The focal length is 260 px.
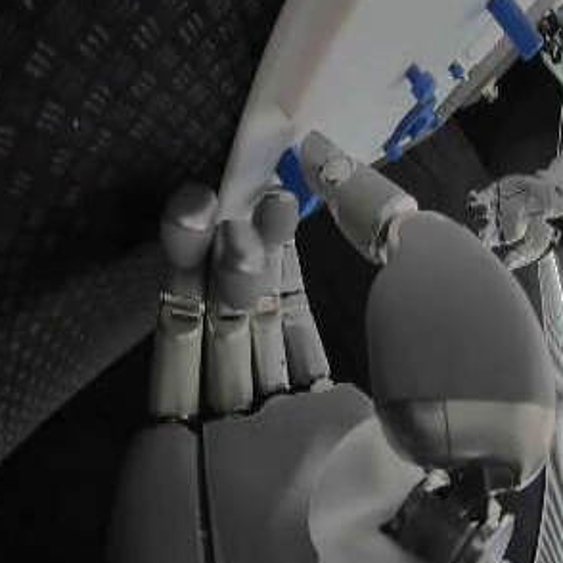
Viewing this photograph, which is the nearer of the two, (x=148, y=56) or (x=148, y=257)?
(x=148, y=56)

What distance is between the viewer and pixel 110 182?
6.5 centimetres

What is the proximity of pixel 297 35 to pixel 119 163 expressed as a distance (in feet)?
0.183

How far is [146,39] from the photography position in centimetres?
4.1

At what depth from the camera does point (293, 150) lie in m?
0.112

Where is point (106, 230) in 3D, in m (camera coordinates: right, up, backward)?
(-0.061, 0.012, -0.079)

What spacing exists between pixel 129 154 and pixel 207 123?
0.026 metres

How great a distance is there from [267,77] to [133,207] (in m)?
0.056

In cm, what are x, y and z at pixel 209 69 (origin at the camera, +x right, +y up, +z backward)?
(-2.1, 4.4, -5.9)

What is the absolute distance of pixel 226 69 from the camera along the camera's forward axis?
0.205ft

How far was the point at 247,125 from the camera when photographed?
0.081m

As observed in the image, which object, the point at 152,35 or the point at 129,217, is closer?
the point at 152,35

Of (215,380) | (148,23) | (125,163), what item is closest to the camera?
(148,23)

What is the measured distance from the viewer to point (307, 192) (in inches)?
4.20

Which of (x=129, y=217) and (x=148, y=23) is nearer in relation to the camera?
(x=148, y=23)

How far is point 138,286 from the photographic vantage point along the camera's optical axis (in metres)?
0.127

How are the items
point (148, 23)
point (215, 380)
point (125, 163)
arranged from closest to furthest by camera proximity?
point (148, 23) → point (125, 163) → point (215, 380)

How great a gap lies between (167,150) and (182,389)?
6.2 centimetres

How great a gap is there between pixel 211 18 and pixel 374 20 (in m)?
0.042

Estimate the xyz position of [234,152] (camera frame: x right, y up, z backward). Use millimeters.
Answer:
(-18, 38, -91)

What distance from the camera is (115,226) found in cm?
8.2

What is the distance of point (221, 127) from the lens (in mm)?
81
